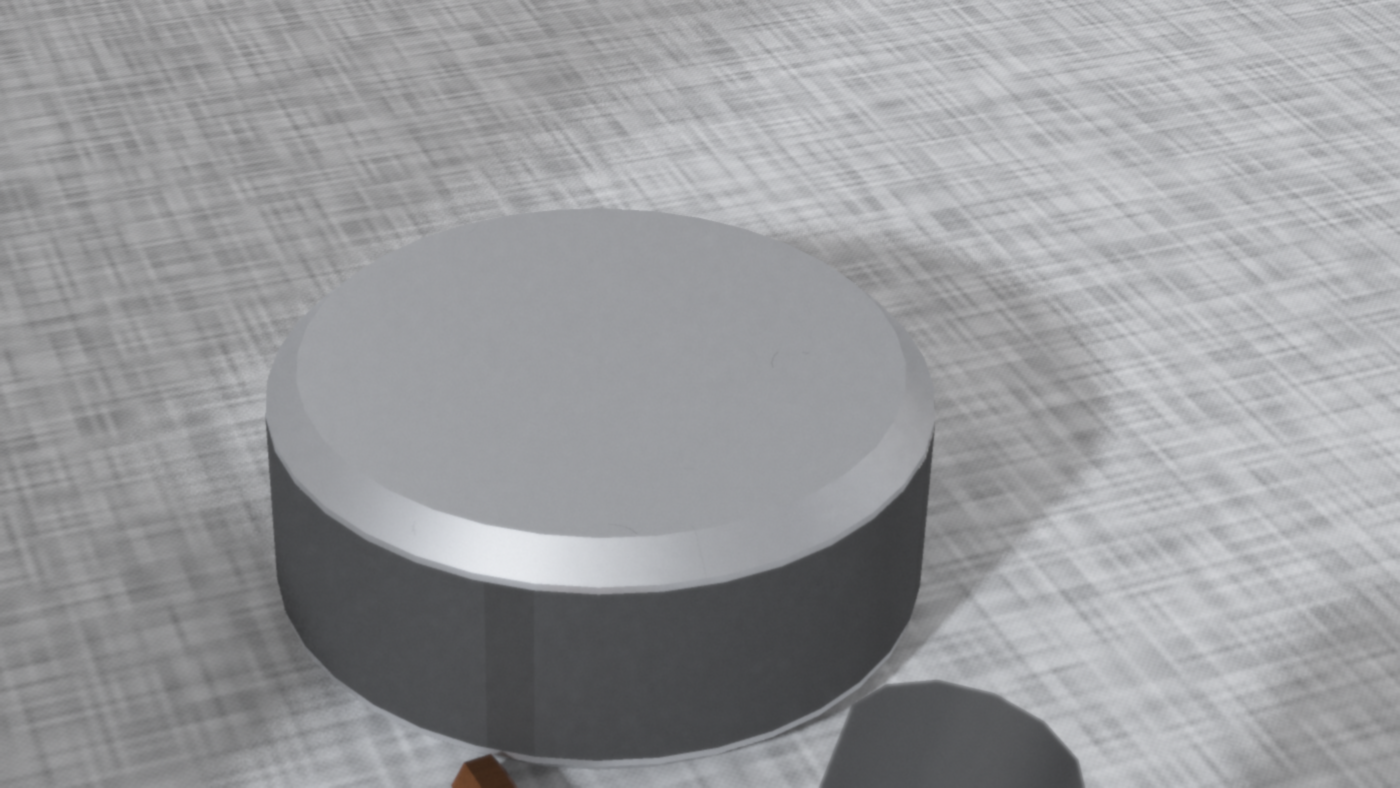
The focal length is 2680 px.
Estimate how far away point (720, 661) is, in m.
0.315
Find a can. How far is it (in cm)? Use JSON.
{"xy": [599, 486], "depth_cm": 31.6}
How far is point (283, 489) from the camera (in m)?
0.329
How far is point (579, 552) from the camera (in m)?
0.307
